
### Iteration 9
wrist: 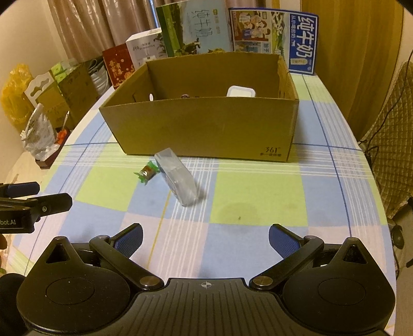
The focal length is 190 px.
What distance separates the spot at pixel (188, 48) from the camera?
51.5cm
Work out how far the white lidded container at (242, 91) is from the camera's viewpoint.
39.2cm
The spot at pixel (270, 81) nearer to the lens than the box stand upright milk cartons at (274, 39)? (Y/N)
Y

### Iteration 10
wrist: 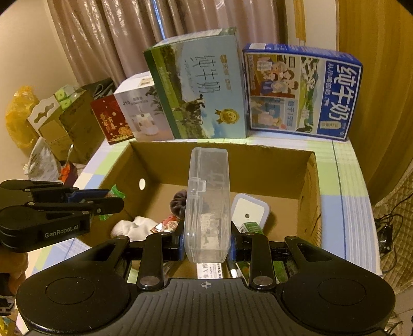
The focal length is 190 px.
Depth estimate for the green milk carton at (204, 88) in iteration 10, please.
40.8cm
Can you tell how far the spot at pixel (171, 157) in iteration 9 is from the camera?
30.4cm
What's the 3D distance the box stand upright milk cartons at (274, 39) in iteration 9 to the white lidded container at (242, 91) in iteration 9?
29.6cm
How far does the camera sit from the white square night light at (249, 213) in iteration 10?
30.9cm
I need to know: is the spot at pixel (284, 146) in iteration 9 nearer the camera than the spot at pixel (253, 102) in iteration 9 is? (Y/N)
N
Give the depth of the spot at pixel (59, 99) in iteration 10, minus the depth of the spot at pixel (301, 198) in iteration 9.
77.7cm
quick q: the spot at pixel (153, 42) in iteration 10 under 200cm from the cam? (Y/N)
Y
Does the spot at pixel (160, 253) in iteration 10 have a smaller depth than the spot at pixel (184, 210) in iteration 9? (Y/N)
Y
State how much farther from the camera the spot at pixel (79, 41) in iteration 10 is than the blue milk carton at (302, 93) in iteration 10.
73.0cm
